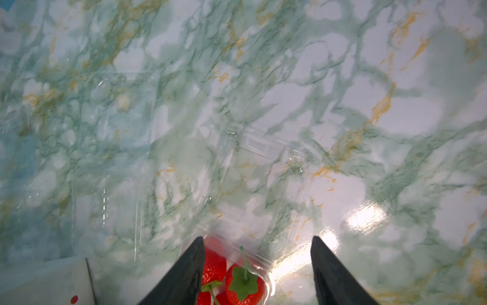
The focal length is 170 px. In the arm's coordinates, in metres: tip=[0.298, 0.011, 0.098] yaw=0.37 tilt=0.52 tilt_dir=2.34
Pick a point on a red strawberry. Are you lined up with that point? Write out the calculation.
Red strawberry: pixel (205, 295)
Spot straight below the gripper: (270, 202)
Gap right in the picture ≈ -0.058 m
Gap up in the picture ≈ -0.080 m
Picture right, in the arm's axes = (cos(yaw), sin(yaw)) = (cos(0.37), sin(0.37)) = (0.932, 0.362)
Picture up, in the arm's axes = (-sin(yaw), cos(yaw)) = (-0.362, 0.932)
Move = gap right × picture right + gap up × picture up = -0.058 × (0.932, 0.362) + (-0.080) × (-0.362, 0.932) = (-0.025, -0.096) m
Target = tip + move = (0.298, 0.011) + (-0.025, -0.096) = (0.273, -0.085) m
Length of the move = √((-0.025)² + (-0.096)²) = 0.099 m
Lined up (within 0.02 m)? 0.099 ≥ 0.02, so no
